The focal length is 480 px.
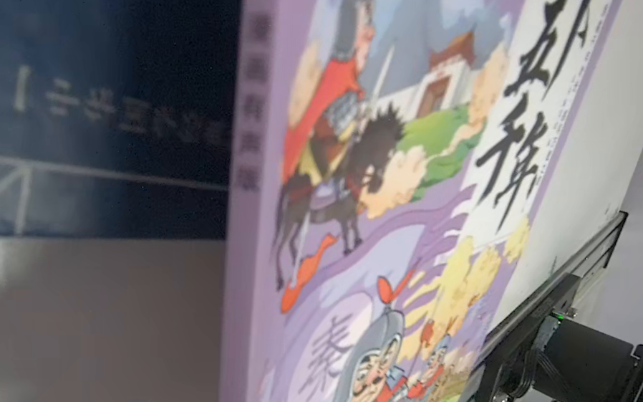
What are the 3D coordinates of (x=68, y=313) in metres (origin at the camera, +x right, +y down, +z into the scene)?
(-0.048, 0.020, 0.082)

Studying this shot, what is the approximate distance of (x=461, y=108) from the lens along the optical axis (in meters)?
0.13

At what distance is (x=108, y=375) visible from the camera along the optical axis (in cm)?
9.4

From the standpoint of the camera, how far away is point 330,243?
0.328ft

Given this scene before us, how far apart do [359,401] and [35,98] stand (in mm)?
125

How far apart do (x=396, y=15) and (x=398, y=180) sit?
0.04 meters

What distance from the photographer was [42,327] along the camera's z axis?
7.8 centimetres

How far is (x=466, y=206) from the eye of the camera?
0.510ft

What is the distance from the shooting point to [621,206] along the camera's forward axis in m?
0.67

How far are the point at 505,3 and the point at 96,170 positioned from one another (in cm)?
10.2

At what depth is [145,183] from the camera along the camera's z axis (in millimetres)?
69

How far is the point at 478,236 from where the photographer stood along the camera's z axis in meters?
0.18

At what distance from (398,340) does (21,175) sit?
0.12 meters

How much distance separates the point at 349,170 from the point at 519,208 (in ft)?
0.41

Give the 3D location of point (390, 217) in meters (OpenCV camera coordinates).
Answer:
(0.015, 0.004, 0.118)

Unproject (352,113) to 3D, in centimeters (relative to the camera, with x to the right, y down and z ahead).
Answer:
(0.4, -1.4, 8.9)

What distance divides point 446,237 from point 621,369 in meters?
0.34

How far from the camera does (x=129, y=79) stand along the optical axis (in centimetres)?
6.2
